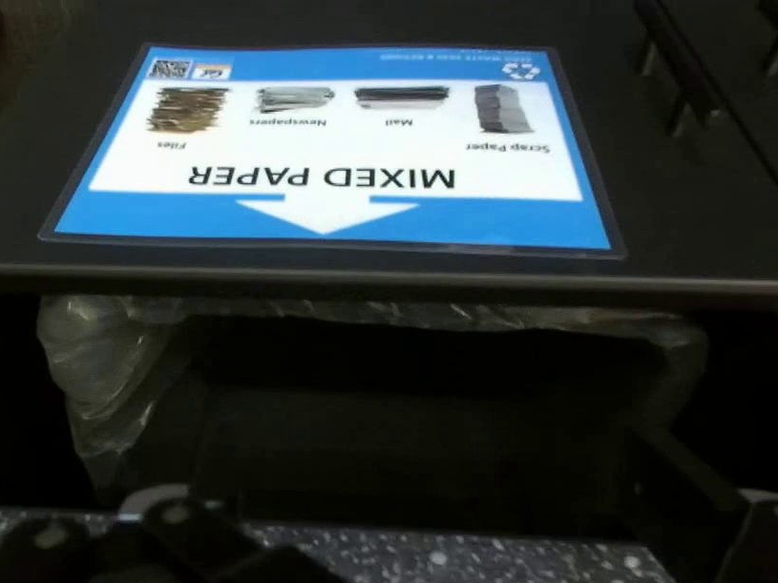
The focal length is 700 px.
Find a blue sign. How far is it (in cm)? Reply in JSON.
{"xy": [395, 146], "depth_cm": 40.4}
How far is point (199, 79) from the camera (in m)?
0.467
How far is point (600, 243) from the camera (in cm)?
34.1
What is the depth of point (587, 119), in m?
0.418
